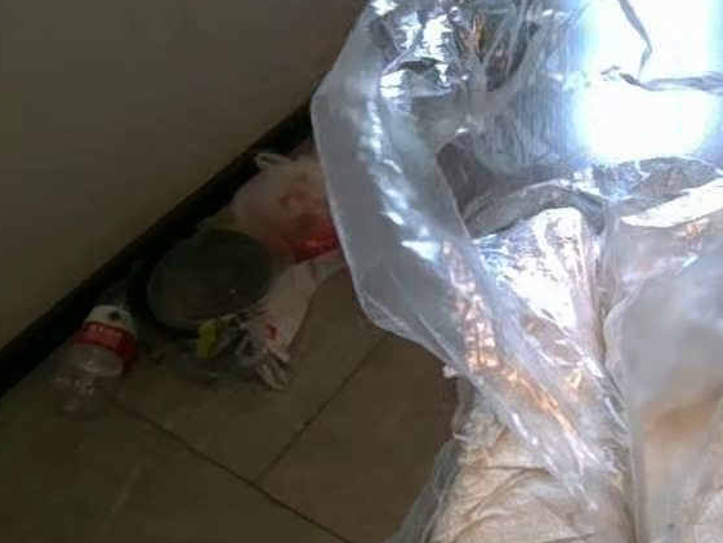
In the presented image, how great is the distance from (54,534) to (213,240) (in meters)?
0.377

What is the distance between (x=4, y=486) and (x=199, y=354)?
0.246 metres

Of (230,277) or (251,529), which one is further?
(230,277)

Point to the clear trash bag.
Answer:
(646, 145)

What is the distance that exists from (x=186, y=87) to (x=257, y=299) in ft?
1.083

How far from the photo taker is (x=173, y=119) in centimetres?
116.5

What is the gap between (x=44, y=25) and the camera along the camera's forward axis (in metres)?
0.990

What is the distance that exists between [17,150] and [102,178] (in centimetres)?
11.7

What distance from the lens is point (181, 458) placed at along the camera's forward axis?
0.968 meters

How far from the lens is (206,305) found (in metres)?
1.018

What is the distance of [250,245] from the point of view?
3.530 ft

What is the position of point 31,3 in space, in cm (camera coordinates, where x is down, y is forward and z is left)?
(-28.4, 97.3, 34.2)

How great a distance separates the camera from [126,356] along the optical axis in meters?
1.058

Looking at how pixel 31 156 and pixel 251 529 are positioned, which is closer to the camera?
pixel 251 529

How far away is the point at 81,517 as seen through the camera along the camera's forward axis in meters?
0.941

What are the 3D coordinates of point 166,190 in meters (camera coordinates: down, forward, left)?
(-0.108, 1.199, 0.254)

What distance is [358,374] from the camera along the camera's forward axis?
0.995 meters
